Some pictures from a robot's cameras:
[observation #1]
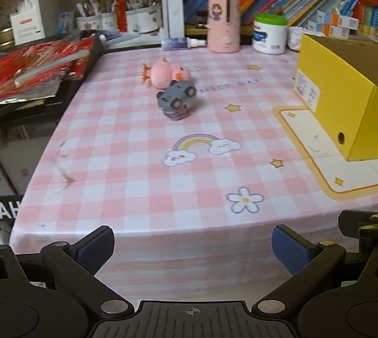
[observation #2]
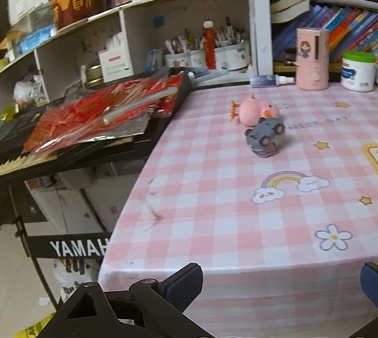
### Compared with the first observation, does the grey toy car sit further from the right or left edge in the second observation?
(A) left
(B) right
A

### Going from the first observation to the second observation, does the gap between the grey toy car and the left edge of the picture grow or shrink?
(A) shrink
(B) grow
B

